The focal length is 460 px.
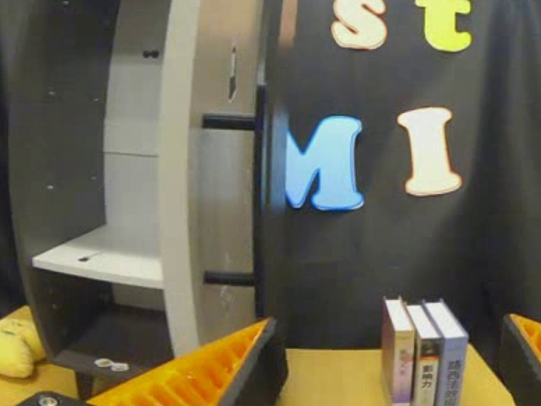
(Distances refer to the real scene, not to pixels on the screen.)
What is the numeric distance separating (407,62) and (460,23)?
0.829ft

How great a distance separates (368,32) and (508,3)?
1.723 feet

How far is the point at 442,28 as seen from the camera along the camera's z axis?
121.8 centimetres

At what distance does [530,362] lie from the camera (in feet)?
0.363

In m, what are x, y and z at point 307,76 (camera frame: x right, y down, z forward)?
(0.099, -0.412, 1.237)

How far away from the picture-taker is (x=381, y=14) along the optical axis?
48.36 inches

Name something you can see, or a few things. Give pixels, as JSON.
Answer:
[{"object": "door", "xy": [221, 87]}]

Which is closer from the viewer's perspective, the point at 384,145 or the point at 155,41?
the point at 155,41

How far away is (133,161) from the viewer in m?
0.913

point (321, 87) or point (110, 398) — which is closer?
point (110, 398)

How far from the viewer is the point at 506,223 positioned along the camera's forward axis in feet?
3.623

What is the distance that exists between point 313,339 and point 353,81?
0.847 m

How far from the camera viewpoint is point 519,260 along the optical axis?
3.445 feet

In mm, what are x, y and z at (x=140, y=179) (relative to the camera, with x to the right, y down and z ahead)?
(-277, -46, 919)

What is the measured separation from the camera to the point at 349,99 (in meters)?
1.231

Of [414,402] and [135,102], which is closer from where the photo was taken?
[414,402]

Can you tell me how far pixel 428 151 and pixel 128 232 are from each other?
84.0 centimetres

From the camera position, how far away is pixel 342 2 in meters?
1.230
